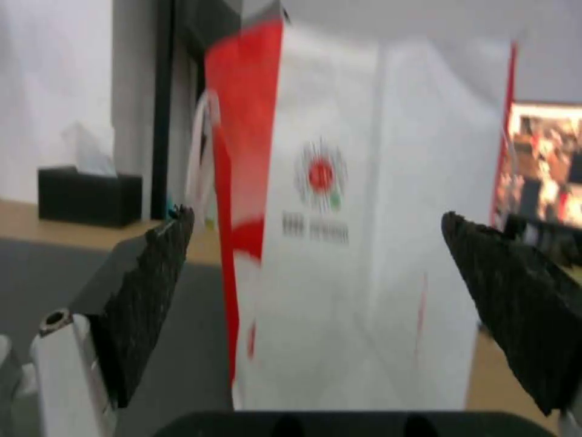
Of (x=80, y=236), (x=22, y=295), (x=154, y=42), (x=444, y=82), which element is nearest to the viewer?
(x=444, y=82)

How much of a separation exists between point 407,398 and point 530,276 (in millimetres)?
198

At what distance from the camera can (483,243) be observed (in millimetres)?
99

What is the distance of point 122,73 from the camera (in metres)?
0.867

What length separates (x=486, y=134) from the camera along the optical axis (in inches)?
9.53

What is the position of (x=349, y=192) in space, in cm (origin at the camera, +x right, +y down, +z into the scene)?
(4.7, -1.7, 24.7)

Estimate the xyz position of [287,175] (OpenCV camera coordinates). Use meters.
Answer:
(-0.005, -0.028, 0.253)

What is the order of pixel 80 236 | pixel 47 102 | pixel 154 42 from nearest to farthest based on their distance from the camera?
pixel 80 236 → pixel 47 102 → pixel 154 42

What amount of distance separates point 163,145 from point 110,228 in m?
0.297

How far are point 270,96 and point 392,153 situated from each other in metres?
0.109

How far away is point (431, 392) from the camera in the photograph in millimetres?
250

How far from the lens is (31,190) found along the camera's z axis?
850 millimetres

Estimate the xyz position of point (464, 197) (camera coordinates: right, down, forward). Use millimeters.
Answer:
(142, -13, 243)

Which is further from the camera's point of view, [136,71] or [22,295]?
[136,71]

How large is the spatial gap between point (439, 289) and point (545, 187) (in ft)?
4.420

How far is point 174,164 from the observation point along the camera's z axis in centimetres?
115.6

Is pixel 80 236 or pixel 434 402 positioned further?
pixel 80 236

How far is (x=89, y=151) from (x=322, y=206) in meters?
0.781

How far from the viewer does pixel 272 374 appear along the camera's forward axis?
0.256 meters

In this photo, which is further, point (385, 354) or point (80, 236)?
point (80, 236)

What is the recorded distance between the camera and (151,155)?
1.076 metres

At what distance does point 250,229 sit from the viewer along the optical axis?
0.262 m

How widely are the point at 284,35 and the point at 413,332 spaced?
0.705ft
